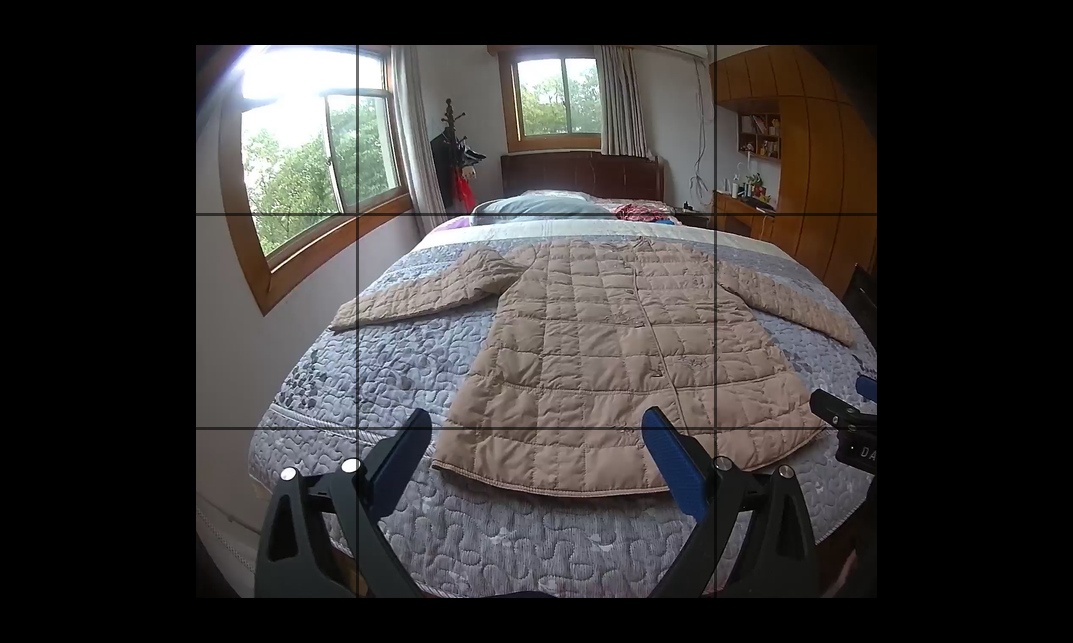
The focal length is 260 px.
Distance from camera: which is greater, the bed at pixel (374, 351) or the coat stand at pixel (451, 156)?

coat stand

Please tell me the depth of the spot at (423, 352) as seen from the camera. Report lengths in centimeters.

35.2

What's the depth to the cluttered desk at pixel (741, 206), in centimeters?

170.4

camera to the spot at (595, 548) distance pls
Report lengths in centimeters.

15.4

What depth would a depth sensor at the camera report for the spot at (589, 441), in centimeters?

22.1

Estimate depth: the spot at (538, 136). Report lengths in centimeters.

215.6

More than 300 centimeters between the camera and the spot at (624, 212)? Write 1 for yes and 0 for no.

0

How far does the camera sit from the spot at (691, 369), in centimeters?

26.8

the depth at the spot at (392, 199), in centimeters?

145.0

